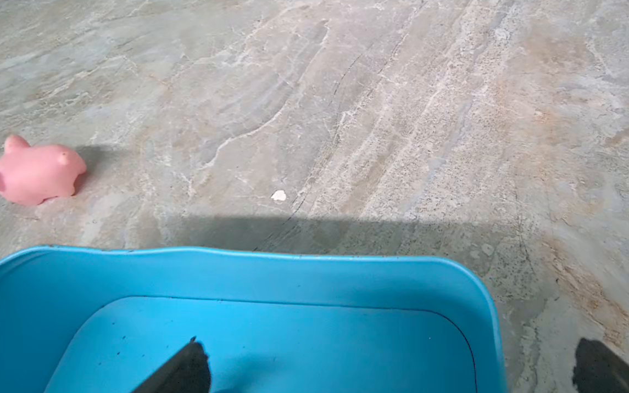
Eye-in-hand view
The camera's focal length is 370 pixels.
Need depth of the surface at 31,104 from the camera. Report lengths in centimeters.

32.2

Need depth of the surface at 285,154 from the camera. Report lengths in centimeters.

24.7

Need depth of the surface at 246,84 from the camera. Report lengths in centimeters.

29.4

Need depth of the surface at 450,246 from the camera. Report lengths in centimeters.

19.0

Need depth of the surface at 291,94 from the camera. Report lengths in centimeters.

27.9

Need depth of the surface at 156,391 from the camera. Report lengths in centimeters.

8.8

